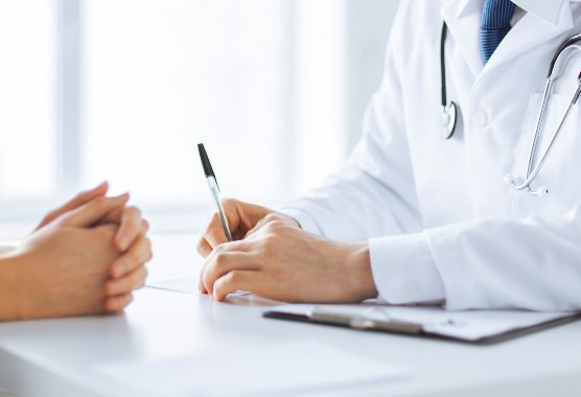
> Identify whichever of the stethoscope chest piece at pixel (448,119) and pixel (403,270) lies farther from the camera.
stethoscope chest piece at pixel (448,119)
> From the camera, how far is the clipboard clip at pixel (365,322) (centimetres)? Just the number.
116.9
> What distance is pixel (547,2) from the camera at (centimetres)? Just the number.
145.7
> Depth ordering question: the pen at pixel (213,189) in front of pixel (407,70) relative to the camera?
yep
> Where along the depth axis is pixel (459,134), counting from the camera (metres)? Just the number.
1.613
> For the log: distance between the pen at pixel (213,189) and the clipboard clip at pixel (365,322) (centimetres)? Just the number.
37.5
